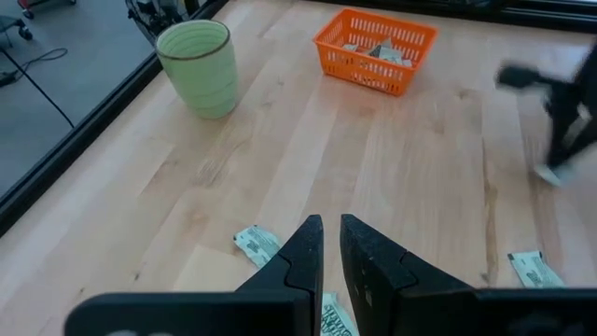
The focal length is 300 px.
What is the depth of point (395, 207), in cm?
32.4
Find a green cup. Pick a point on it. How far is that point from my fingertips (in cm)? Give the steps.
Where the fingertips would meet: pixel (328, 224), depth ≈ 11.0 cm
Green cup: pixel (193, 45), depth ≈ 37.8 cm
Ahead = object depth − fingertip depth = 37.8 − 11.0 = 26.8 cm
Right of the fingertips ≈ -14.5 cm
Down from the fingertips ≈ -17.8 cm
Total distance = √(ahead² + right² + down²) = √(26.8² + (-14.5)² + (-17.8)²) = 35.3 cm
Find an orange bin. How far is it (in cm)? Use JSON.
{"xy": [359, 28], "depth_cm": 48.3}
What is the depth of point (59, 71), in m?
2.043
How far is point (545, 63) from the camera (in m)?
0.467
